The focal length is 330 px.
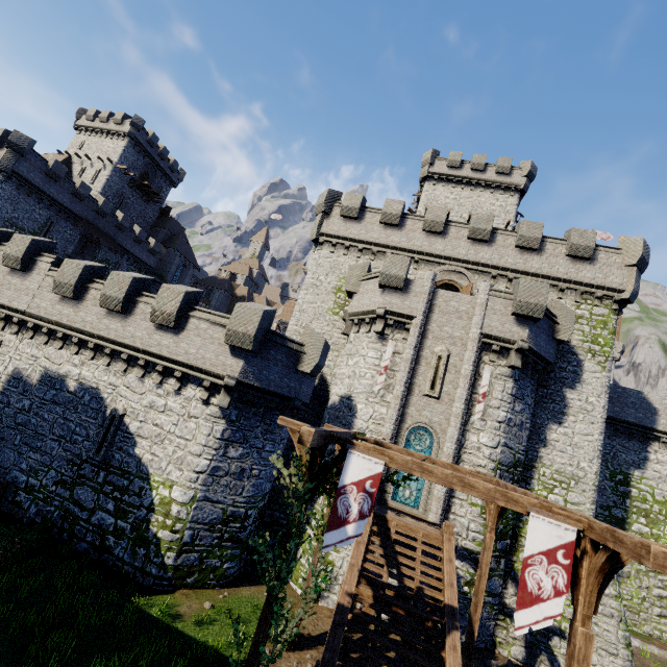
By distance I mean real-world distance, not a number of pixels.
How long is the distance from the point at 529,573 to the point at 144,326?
1637 centimetres

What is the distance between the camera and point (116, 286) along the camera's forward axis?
15906mm

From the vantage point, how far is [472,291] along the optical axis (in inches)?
853

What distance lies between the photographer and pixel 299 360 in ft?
52.0

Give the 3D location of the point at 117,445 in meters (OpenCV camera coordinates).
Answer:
(-9.52, 4.93, 14.68)

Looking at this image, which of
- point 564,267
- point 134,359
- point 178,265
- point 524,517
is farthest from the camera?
point 178,265

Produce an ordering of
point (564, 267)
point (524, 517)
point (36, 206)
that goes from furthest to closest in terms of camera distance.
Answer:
point (36, 206) → point (564, 267) → point (524, 517)

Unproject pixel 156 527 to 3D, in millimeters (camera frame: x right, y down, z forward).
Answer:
(-7101, 7813, 13406)

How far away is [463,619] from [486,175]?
37636 mm

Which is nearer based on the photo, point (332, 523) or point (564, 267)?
point (332, 523)

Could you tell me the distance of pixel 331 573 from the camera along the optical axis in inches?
610

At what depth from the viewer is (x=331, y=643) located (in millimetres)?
8406

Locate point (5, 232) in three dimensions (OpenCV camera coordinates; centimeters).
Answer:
(-1864, -572, 1897)

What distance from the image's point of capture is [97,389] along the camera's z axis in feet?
51.3

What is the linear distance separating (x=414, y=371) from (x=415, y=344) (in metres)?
1.43

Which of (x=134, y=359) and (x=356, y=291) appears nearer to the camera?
(x=134, y=359)

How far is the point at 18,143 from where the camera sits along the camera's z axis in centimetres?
3055

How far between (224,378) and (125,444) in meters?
5.46

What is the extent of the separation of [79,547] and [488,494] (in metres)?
16.1

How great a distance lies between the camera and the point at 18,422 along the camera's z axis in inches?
623

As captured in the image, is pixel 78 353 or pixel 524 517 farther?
pixel 524 517

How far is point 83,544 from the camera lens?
13.7 m

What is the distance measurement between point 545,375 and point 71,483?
928 inches
